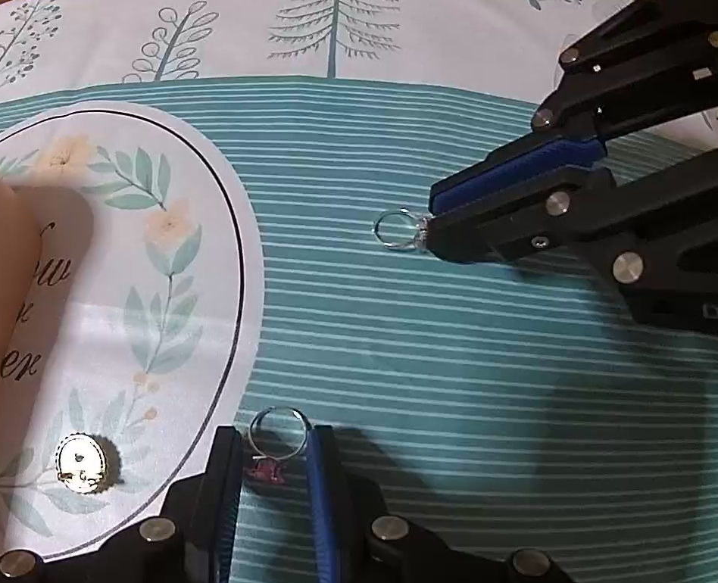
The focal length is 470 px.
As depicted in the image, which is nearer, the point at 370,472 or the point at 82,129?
the point at 370,472

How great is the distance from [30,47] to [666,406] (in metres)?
0.394

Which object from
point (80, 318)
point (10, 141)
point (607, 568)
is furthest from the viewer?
point (10, 141)

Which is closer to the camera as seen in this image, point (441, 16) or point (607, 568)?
point (607, 568)

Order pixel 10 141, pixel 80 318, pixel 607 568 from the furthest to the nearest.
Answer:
1. pixel 10 141
2. pixel 80 318
3. pixel 607 568

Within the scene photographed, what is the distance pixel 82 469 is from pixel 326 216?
123mm

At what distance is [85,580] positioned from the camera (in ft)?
0.194

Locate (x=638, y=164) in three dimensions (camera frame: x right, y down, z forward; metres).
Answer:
(0.131, -0.058, 0.181)

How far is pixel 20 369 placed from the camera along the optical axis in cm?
14.0

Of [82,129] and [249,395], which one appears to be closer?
[249,395]

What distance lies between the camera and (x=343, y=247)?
16.2 centimetres

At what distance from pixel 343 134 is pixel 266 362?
3.84 inches

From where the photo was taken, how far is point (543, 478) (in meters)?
0.132

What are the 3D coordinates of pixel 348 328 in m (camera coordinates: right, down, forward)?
(-0.003, 0.012, 0.150)

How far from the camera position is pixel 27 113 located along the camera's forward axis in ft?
0.639

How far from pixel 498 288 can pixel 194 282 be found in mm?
106

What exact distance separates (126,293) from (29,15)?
28.1 centimetres

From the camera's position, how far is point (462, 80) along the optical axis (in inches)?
7.83

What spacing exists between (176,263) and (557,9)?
0.269 meters

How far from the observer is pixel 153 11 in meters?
0.228

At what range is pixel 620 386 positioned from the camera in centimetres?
14.4

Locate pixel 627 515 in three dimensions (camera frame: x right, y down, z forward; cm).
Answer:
(9.5, 7.2, 12.6)

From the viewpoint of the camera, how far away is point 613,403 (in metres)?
0.142
